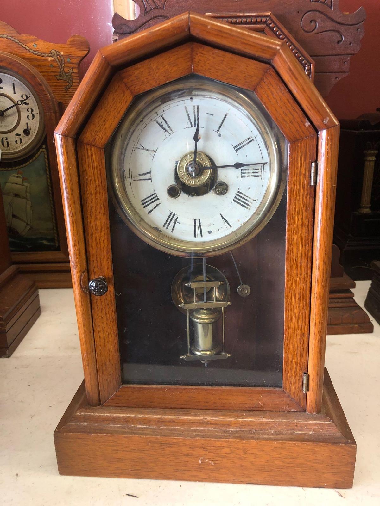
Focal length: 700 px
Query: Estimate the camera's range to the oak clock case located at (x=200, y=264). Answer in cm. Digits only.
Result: 58.4
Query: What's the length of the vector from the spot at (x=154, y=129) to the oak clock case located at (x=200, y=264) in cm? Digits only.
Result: 11.8
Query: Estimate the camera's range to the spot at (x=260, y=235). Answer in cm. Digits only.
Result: 56.9
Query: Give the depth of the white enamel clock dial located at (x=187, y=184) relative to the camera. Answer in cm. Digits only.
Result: 55.7
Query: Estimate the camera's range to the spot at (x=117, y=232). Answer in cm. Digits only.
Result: 57.2
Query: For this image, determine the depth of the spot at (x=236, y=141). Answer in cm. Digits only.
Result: 54.5
